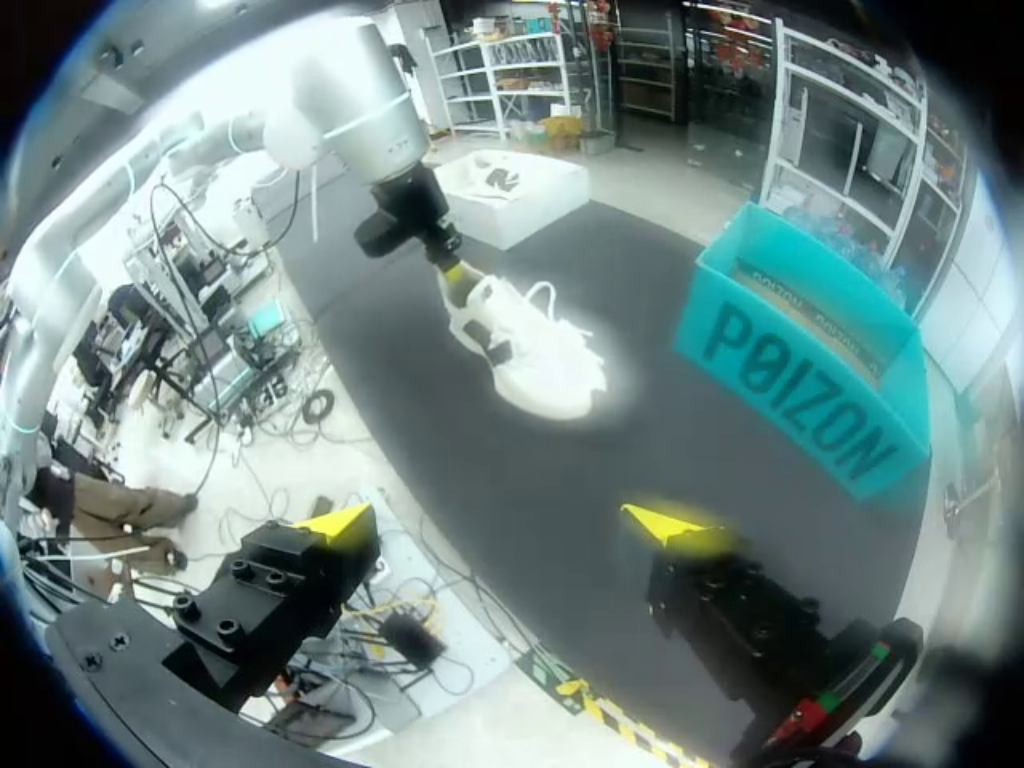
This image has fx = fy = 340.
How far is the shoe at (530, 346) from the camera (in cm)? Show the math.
Physical span ≈ 20.2 cm
Edges: (480, 280), (583, 415)
Span in the image = sqrt((583 - 480)^2 + (415 - 280)^2) = 170 px
Distance = focal length * physical span / span in the image = 340 * 20.2 / 170 = 40.4 cm
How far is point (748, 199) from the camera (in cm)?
206.1
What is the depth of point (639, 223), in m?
0.644
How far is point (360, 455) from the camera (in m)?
1.323
